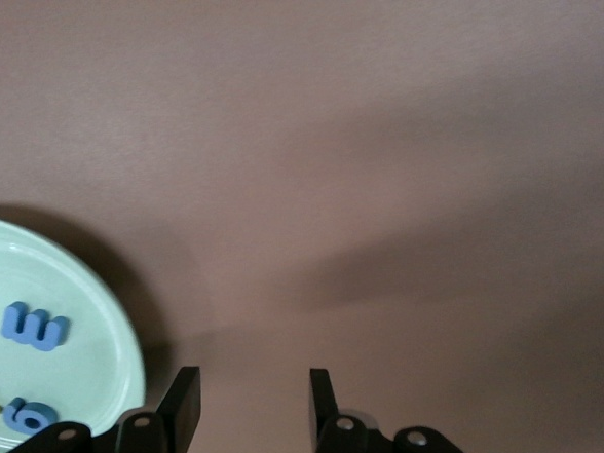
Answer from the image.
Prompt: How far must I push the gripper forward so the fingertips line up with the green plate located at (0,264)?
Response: 0.09 meters

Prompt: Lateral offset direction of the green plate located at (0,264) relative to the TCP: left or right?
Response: left

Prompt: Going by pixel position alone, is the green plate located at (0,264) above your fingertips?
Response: yes

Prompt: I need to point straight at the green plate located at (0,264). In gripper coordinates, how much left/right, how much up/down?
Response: left: 0.16 meters, up: 0.05 meters

